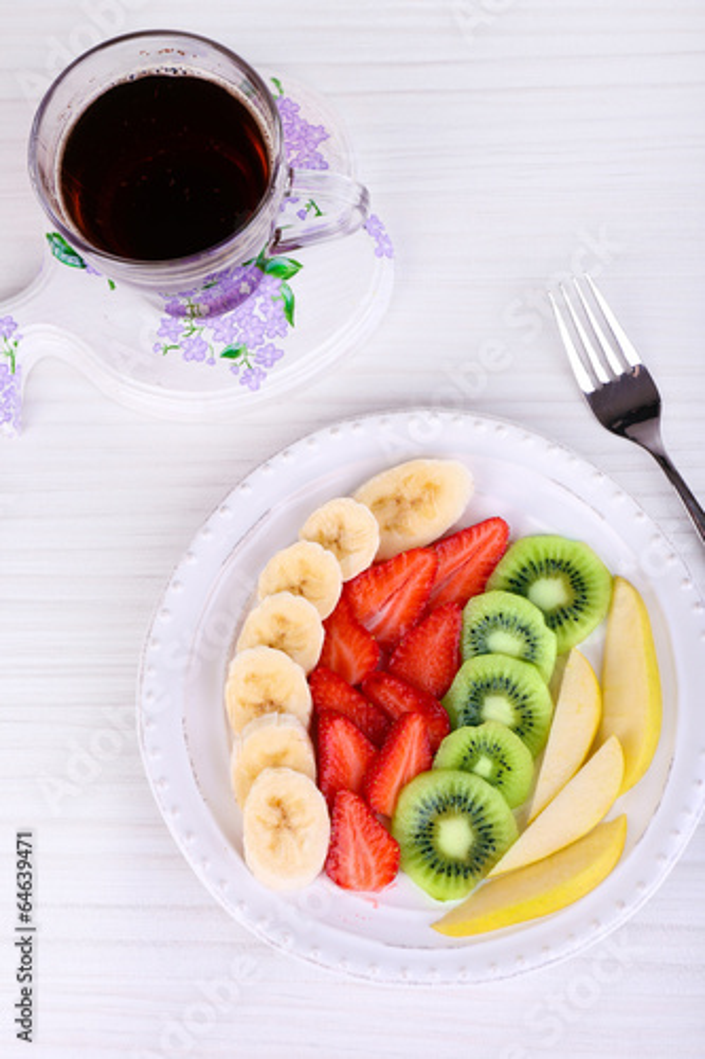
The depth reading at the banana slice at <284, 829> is 23 in.
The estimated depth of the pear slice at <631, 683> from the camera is 24 in.
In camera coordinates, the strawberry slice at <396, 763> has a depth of 23 in.
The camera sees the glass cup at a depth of 22 in.
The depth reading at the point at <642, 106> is 25 in.
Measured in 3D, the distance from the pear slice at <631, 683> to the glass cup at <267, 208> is 8 in.
